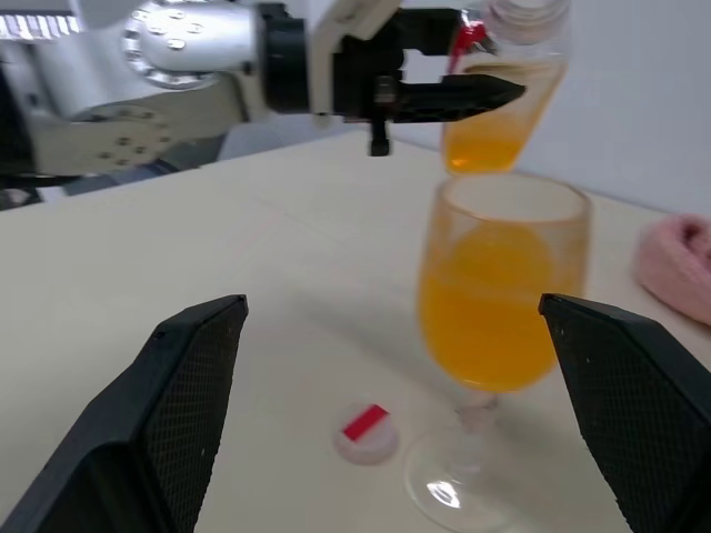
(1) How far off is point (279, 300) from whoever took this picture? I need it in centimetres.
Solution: 39.5 centimetres or so.
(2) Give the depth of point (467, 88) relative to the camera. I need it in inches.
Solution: Around 8.5 inches.
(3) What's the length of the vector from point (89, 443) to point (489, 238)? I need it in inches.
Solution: 5.4 inches or so.
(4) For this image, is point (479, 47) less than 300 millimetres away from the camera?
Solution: Yes
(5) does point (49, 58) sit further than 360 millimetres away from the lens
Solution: No
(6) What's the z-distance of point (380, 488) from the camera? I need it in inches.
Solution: I'd say 9.5 inches.
